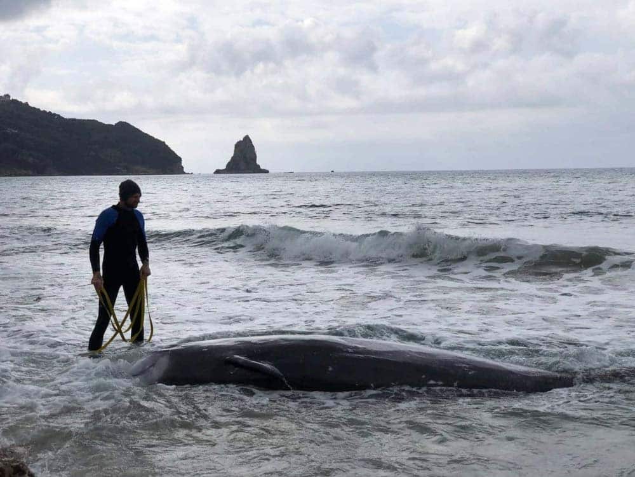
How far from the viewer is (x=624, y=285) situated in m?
11.2

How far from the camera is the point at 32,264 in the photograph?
1520 centimetres

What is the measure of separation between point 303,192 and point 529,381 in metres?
53.3

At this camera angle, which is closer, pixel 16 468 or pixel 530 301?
pixel 16 468

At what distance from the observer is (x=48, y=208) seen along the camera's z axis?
129 ft

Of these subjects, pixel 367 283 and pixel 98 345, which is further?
pixel 367 283

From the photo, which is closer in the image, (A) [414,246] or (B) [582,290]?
(B) [582,290]

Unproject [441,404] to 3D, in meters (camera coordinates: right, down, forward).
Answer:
(1.00, 1.34, 5.09)

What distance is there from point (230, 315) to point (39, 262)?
8.83m

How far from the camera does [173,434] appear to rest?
4578mm

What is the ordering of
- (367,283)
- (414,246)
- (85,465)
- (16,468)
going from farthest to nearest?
(414,246)
(367,283)
(85,465)
(16,468)

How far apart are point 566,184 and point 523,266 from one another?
50883mm

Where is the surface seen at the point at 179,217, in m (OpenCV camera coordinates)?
(-6.89, -1.06, 31.48)

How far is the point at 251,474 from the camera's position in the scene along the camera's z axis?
12.6 ft

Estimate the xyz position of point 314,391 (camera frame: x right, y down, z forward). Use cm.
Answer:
(-2, 132, 546)

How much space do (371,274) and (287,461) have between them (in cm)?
959

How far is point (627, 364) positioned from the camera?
6.20 meters

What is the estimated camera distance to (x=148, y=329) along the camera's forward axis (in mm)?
8297

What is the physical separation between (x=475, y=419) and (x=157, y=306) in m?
6.47

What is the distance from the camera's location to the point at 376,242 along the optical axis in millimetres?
16891

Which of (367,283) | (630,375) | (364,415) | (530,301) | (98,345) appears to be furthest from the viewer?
(367,283)

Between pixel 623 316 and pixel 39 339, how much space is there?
7.56 meters

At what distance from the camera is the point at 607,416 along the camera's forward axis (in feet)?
15.6
